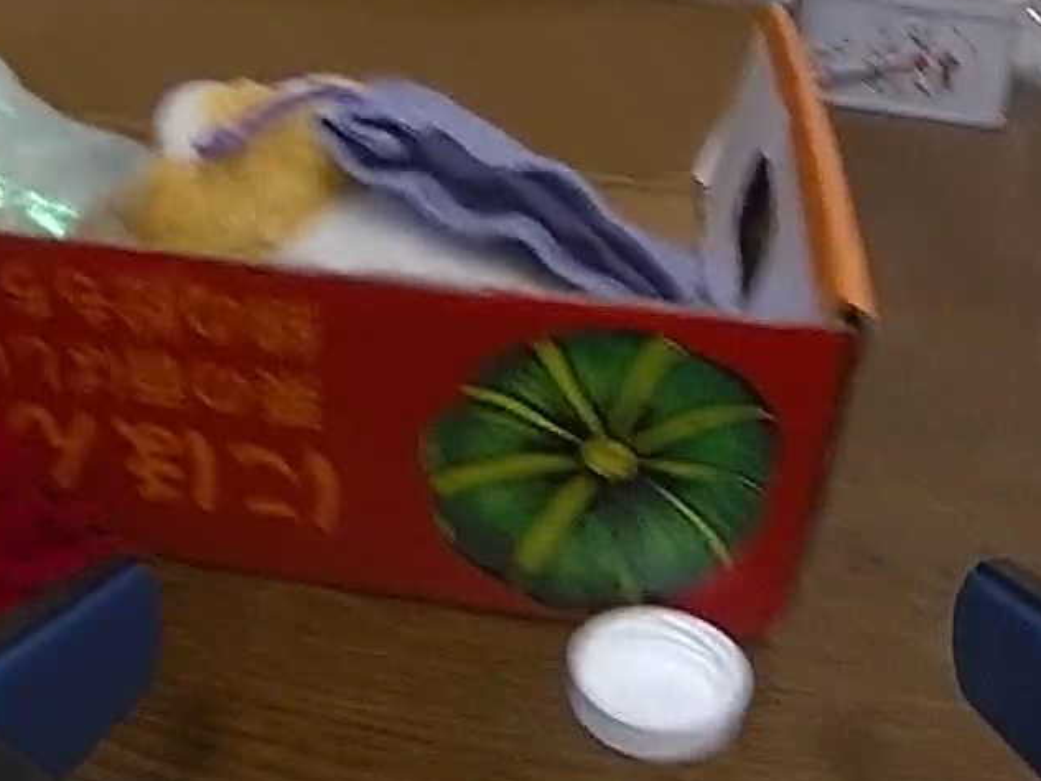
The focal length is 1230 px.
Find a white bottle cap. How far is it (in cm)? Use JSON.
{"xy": [659, 682], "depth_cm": 20.1}
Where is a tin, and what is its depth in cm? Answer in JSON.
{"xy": [906, 65], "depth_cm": 53.6}
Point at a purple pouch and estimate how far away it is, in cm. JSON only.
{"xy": [494, 196], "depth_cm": 23.1}
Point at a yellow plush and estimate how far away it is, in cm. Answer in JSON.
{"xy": [231, 180], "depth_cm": 23.7}
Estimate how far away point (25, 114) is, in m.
0.22
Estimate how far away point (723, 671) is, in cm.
20.4
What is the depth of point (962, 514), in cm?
26.9
